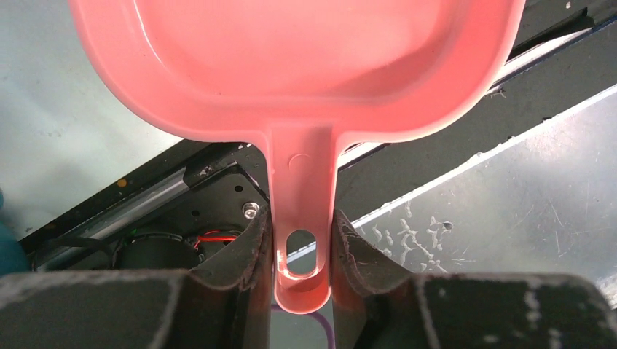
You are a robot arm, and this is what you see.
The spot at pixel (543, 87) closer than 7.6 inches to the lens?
Nope.
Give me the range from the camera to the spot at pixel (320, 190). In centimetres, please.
Roughly 12.1 centimetres.
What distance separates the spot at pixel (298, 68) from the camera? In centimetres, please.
Roughly 12.8 centimetres.
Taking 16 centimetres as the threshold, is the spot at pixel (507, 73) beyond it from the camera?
Yep.
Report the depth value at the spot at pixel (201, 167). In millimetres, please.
Roughly 234 millimetres from the viewpoint.
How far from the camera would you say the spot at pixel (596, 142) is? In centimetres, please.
Roughly 29.3 centimetres from the viewpoint.
